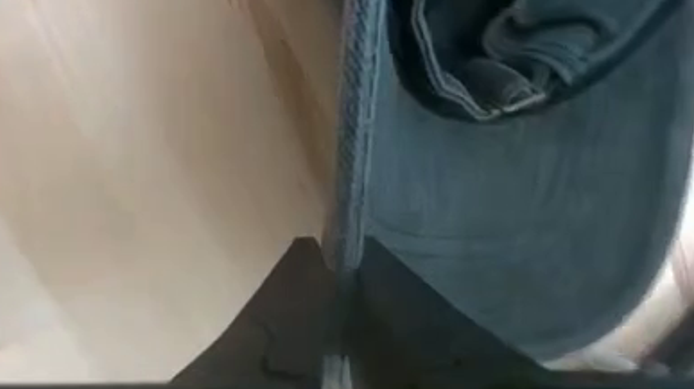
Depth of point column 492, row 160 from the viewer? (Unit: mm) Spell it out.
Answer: Two hundred one millimetres
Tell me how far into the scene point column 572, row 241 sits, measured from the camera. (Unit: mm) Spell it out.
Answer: Two hundred sixteen millimetres
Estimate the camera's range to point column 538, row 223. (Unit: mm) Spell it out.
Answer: Two hundred eleven millimetres
